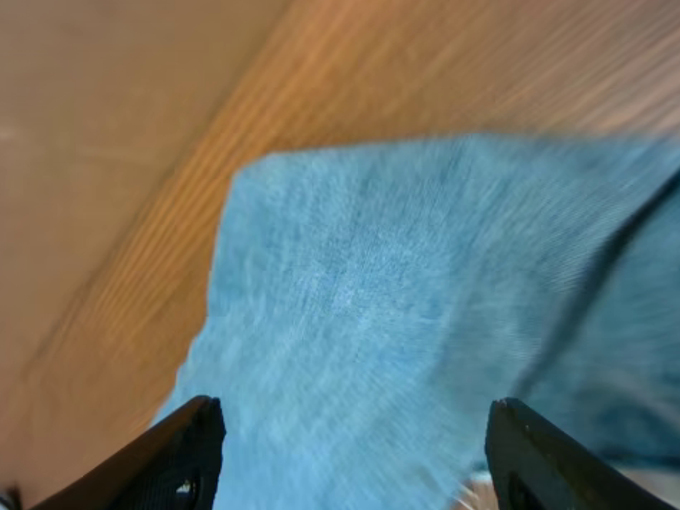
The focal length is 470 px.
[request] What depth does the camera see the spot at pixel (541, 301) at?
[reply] 0.152 meters
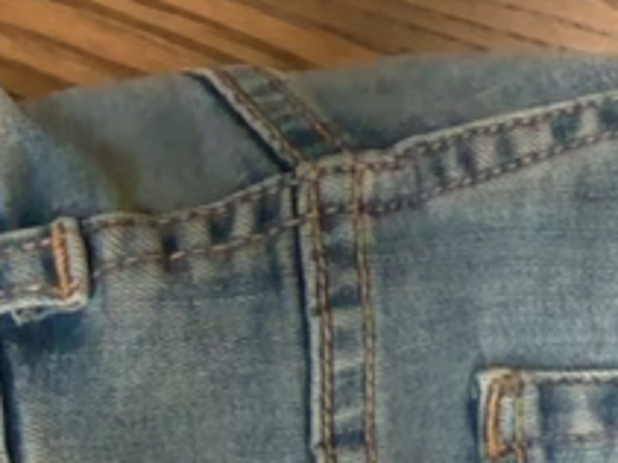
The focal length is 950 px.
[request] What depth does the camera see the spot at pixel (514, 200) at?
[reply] 0.181 meters
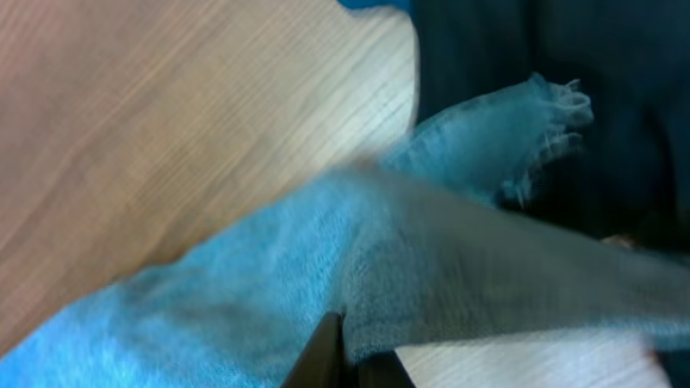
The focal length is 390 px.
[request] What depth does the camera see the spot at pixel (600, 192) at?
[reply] 0.231 meters
